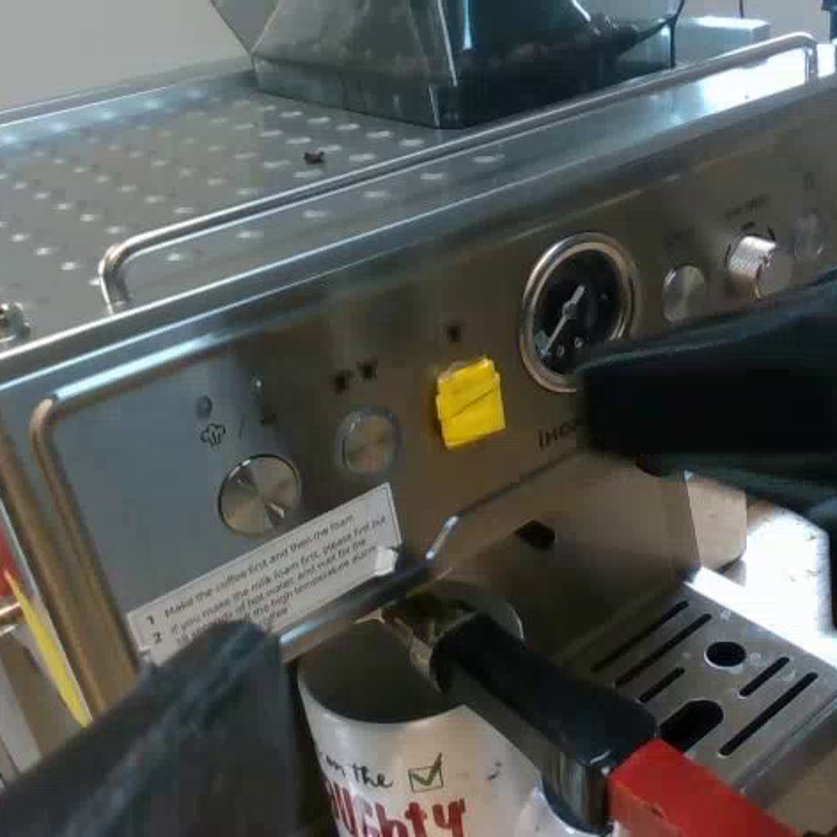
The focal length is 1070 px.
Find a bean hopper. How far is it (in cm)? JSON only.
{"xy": [424, 45], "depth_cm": 33.1}
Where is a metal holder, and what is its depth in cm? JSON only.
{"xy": [531, 697], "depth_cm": 28.7}
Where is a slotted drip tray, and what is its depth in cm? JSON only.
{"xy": [726, 664], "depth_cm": 51.4}
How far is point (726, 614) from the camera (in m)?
0.535
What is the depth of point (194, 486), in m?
0.234
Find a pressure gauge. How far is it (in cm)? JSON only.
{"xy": [566, 320], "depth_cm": 30.1}
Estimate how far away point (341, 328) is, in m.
0.249
